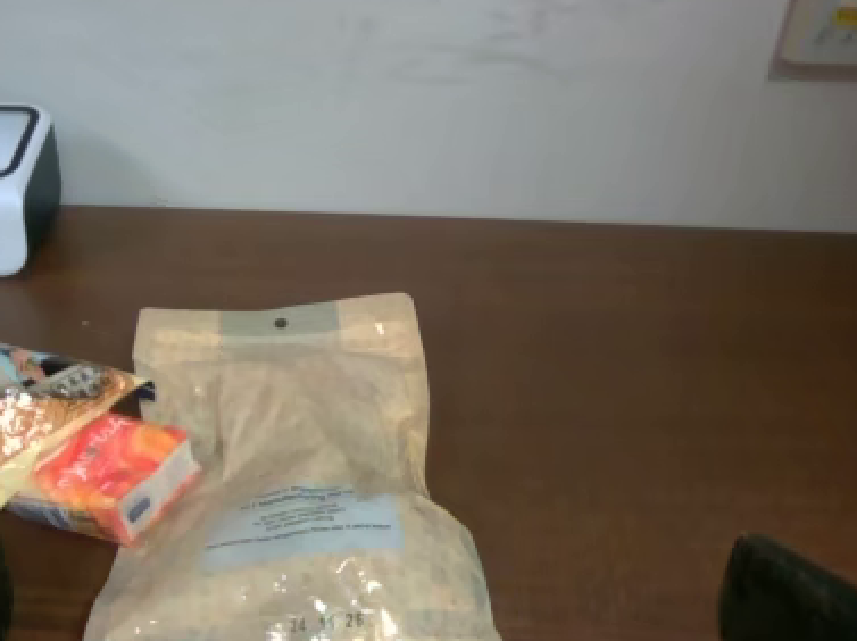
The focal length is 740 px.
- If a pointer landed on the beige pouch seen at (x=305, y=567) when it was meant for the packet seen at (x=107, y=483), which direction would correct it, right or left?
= left
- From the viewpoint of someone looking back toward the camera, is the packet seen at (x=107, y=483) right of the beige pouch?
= yes
